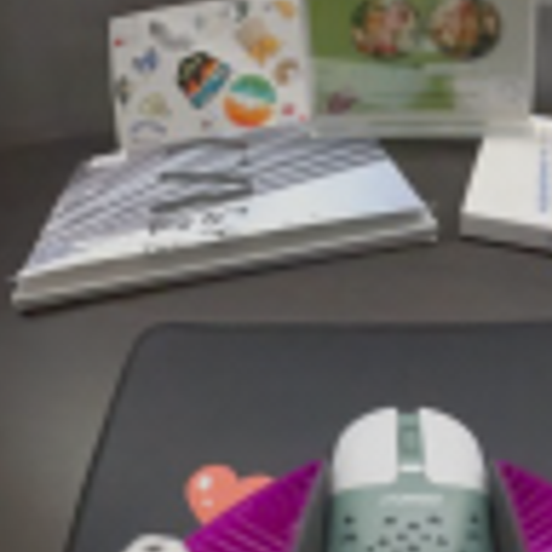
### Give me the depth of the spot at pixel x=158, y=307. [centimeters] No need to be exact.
31 centimeters.

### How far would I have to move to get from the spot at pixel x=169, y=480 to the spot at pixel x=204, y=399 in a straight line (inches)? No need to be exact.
2 inches.

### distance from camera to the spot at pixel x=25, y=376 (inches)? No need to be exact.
11 inches.

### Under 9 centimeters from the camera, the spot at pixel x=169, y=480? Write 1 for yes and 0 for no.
0

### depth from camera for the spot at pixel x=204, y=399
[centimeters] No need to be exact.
24 centimeters.

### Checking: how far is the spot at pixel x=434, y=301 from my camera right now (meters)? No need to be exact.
0.28 meters.

